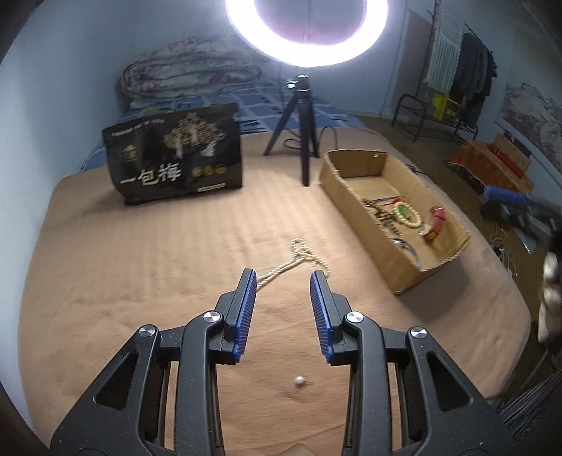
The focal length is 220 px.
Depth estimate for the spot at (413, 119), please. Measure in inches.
Depth: 76.6 inches.

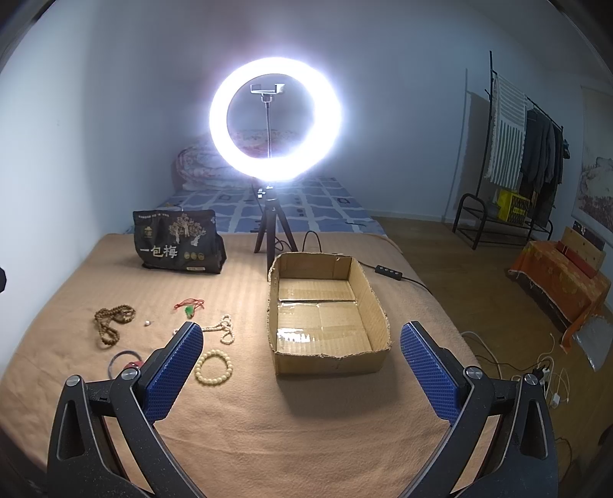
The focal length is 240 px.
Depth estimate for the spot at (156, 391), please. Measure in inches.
Depth: 2.4 inches.

